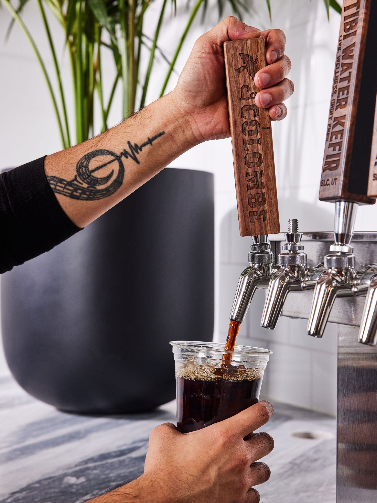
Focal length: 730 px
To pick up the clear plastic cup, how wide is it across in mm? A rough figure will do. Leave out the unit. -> 101
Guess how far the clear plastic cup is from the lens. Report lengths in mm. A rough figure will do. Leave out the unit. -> 682
